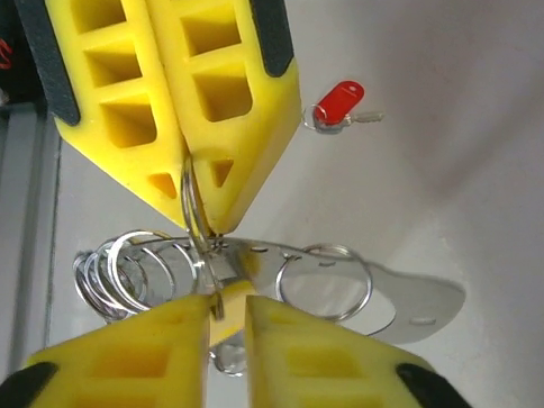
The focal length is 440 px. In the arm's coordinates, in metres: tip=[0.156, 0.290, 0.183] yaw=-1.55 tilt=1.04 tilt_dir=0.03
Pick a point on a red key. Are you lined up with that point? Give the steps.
Red key: at (337, 102)
Spot straight below the gripper: (236, 390)
Error right in the image ~ 0.079 m
Error up in the image ~ 0.194 m
Image right, in the arm's axes = (cos(yaw), sin(yaw)) = (cos(-1.55), sin(-1.55)) = (0.021, -1.000)
Image up, in the arm's axes = (-sin(yaw), cos(yaw)) = (1.000, 0.021)
Move = error right * image right + error up * image up = 0.079 * (0.021, -1.000) + 0.194 * (1.000, 0.021) = (0.196, -0.075) m
Target = tip + move = (0.156, 0.290) + (0.196, -0.075) = (0.352, 0.215) m
Length of the move = sqrt(0.196**2 + (-0.075)**2) = 0.210 m
Lined up (within 0.02 m)? 0.210 >= 0.02, so no
